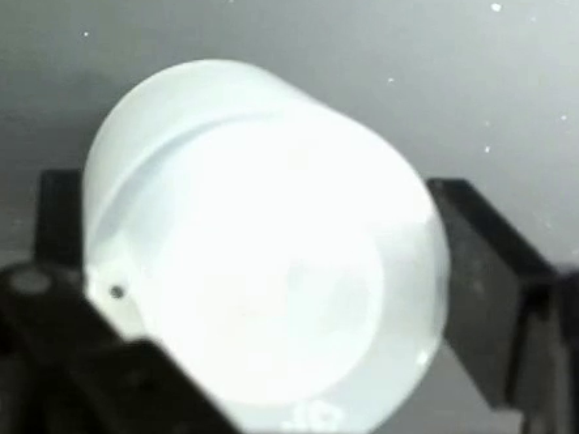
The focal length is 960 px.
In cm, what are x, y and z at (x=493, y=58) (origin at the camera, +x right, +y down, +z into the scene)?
(8.4, -6.8, 43.0)

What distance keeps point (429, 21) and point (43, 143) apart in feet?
0.570

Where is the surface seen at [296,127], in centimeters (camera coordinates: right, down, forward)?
(0.1, -1.6, 17.0)

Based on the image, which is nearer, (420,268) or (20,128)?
(420,268)

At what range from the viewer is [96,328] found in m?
0.111

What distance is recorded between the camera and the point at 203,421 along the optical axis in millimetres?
93

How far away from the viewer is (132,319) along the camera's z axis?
0.549ft

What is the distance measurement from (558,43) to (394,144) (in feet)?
0.260

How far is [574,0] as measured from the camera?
430 mm

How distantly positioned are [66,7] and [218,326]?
0.879 ft

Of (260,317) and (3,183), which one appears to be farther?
(3,183)

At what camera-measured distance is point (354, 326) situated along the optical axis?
0.577 feet

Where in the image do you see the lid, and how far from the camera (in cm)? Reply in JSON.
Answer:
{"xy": [273, 276], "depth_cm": 17.2}

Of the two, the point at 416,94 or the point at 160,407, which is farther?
the point at 416,94

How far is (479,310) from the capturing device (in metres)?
0.154

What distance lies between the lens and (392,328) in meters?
0.178

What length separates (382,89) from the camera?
427 millimetres

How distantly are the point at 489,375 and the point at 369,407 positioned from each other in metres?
0.034
